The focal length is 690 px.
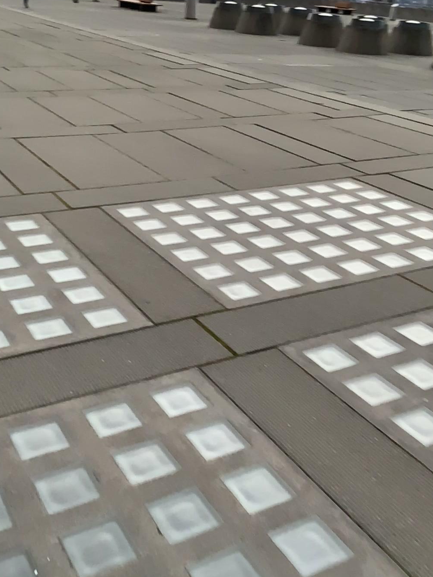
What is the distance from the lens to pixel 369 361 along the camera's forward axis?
3.00 m

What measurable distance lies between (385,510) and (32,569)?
3.46 feet

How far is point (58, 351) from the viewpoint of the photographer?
9.57 ft

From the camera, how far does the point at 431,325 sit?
3362 millimetres

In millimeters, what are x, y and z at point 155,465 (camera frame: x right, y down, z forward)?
(-201, 583, 2295)

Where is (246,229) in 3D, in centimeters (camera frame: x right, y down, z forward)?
(19, -38, 443)

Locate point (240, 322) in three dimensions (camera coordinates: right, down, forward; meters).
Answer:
(0.11, 0.16, 3.24)

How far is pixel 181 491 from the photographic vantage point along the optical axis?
7.16 feet

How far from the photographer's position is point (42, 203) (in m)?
4.63

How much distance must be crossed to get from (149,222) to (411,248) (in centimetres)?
165

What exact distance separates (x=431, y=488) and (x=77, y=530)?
3.68ft

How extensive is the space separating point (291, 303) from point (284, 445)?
1.16 meters

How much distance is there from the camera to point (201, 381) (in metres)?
2.77

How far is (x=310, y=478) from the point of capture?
2.27m

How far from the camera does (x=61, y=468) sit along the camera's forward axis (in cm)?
223

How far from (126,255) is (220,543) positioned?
7.19 feet

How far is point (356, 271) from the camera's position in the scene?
12.8ft
